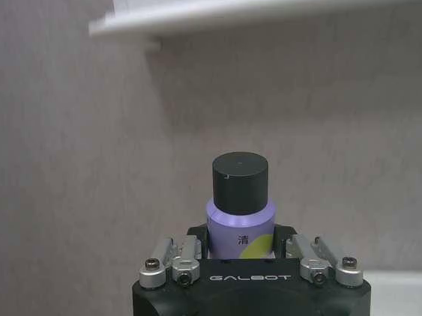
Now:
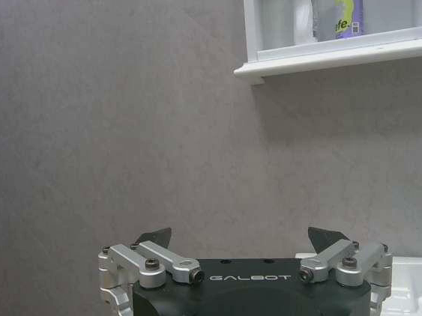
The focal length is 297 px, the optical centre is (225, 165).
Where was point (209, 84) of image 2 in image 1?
[89, 49]
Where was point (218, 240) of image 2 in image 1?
[122, 254]
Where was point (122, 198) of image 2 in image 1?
[1, 204]
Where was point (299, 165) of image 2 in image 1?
[213, 158]
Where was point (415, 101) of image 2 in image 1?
[360, 69]
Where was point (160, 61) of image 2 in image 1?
[21, 16]
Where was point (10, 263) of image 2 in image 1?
out of view
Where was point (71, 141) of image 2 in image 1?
out of view
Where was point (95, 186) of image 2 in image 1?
out of view
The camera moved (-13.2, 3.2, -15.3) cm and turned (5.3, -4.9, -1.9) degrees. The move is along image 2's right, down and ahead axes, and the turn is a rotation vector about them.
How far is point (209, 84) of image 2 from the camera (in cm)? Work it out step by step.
In image 1: (89, 49)
Lens distortion: small
Without the rotation = (89, 49) rotated by (-5.3, 4.9, 1.9) degrees = (125, 79)
Parallax in x = 125 − 209 = -84 px
Pixels from centre = 125 − 225 = -100 px
Depth = (focal length × move right − pixels from centre × move ahead) ÷ parallax = (297 × (-13.2) − (-100) × (-15.3)) ÷ (-84) = (-3920.4 − 1530) ÷ (-84) = -5450.4 ÷ (-84) = 64.9 cm
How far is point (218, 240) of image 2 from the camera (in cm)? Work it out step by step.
In image 1: (122, 254)
Lens distortion: small
Without the rotation = (122, 254) rotated by (-5.3, 4.9, 1.9) degrees = (144, 279)
Parallax in x = 144 − 218 = -74 px
Pixels from centre = 144 − 225 = -81 px
Depth = (focal length × move right − pixels from centre × move ahead) ÷ parallax = (297 × (-13.2) − (-81) × (-15.3)) ÷ (-74) = (-3920.4 − 1239.3) ÷ (-74) = -5159.7 ÷ (-74) = 69.7 cm
